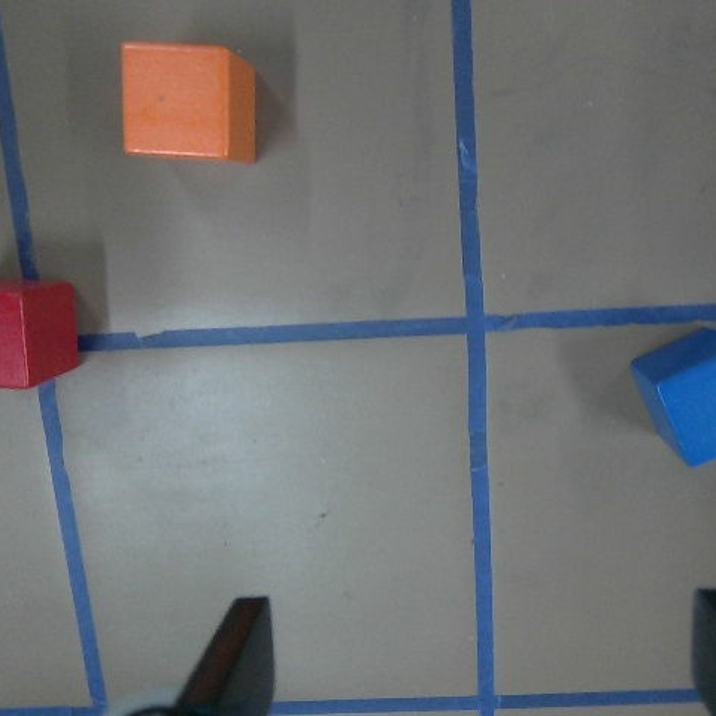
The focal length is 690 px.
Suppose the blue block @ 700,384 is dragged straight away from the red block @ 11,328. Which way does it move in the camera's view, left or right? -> right
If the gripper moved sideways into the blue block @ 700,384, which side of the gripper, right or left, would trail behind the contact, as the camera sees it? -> left
